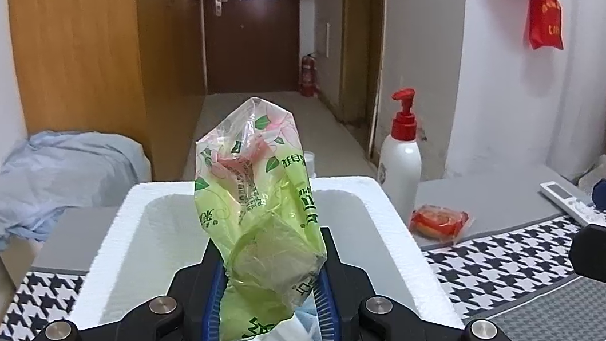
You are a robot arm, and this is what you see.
Would you mind estimating how wide the soft green plastic pack seen at (253, 191) is?

Best guess: 3.7 cm.

At what distance from the camera does the soft green plastic pack seen at (253, 191) appear?

11.3 cm, roughly.

For the log: distance between the light-blue cloth seen at (52, 173) and the soft green plastic pack seen at (253, 191)?

About 123.7 cm.

